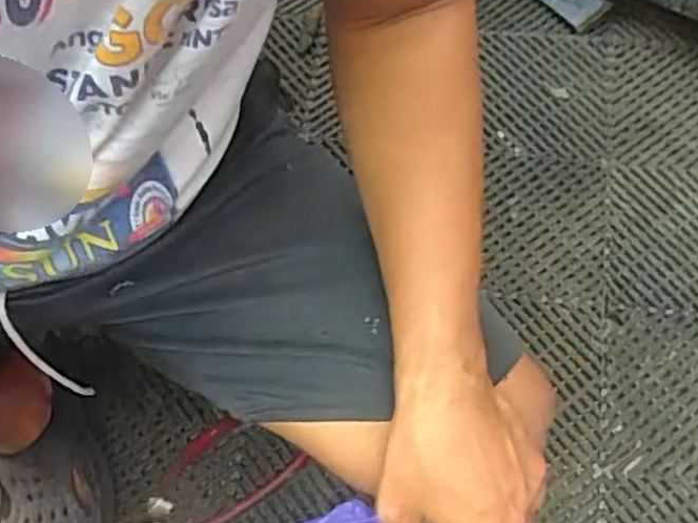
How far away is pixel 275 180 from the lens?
1.713 ft

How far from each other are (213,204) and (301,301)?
3.80 inches

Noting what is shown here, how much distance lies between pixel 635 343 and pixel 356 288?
0.468m

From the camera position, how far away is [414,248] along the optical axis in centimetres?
41.7

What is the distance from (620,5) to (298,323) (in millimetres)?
783

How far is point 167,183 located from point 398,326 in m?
0.166

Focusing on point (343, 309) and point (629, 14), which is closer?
point (343, 309)

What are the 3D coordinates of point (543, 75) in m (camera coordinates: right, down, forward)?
(0.266, -0.249, 0.981)

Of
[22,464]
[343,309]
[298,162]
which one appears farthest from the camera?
[22,464]

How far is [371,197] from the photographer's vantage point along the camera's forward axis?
17.24 inches

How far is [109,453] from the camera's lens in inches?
30.56

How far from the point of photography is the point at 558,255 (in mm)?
860

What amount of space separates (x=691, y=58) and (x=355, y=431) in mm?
782

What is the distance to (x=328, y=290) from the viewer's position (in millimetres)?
486

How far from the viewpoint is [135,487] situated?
758 millimetres

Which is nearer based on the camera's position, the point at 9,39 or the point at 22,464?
the point at 9,39

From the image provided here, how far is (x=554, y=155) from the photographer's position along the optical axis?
3.030 feet

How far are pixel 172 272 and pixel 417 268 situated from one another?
0.179 metres

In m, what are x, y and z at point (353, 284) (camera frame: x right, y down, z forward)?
(0.004, 0.017, 0.488)

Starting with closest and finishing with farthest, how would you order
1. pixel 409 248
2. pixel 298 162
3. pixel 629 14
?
pixel 409 248 < pixel 298 162 < pixel 629 14

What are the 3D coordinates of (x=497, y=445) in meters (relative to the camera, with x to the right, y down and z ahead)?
(0.091, 0.113, 0.412)

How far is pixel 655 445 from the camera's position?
0.749 metres

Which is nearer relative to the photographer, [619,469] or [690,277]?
[619,469]
